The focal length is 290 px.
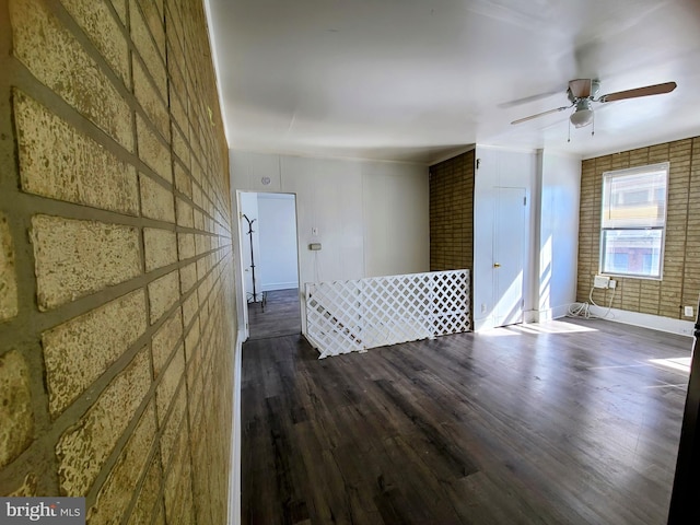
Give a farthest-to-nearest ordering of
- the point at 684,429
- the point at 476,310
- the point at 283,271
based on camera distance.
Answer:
the point at 283,271 → the point at 476,310 → the point at 684,429

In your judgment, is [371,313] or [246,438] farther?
[371,313]

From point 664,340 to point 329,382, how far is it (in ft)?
13.8

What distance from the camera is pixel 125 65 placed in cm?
36

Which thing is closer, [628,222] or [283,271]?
[628,222]

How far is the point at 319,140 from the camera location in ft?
12.0

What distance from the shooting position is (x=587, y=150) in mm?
4398

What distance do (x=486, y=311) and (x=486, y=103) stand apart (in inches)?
110

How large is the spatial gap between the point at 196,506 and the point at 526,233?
4.96 metres

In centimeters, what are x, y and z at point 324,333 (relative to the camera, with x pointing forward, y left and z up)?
(356, 31, -85)

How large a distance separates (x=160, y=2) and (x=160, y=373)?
2.20ft

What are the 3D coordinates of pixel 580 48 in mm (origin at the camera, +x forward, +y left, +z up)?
(1919, -1501, 1394)

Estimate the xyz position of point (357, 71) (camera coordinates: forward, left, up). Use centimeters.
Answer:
(214, -5, 139)

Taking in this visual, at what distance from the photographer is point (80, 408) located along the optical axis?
0.78 ft

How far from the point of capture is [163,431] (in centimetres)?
44

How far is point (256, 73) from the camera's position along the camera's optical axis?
215cm

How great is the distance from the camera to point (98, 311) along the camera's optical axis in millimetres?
276

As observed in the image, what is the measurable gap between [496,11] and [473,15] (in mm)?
115

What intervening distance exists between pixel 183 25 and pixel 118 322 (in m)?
0.88

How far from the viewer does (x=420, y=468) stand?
1762mm

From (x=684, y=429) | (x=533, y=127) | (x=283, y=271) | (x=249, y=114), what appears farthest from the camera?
(x=283, y=271)

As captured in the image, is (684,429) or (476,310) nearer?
(684,429)

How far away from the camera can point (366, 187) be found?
462 centimetres
